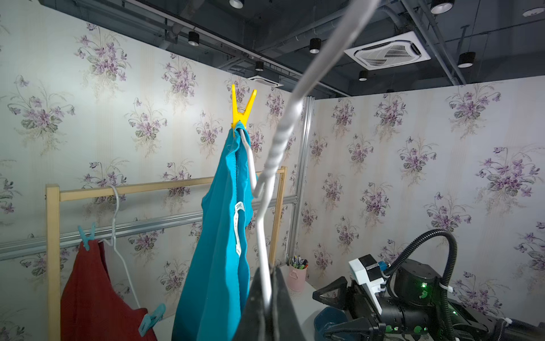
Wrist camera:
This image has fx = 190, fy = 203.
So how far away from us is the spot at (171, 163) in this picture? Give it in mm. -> Depth: 719 mm.
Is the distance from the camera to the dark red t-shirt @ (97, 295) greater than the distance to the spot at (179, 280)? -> no
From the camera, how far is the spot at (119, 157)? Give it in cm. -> Around 61.4 cm.
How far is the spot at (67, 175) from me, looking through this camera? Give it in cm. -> 54.4 cm, roughly.
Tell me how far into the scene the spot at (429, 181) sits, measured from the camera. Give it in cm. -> Looks like 70.0 cm.
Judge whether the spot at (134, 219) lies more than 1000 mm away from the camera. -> no
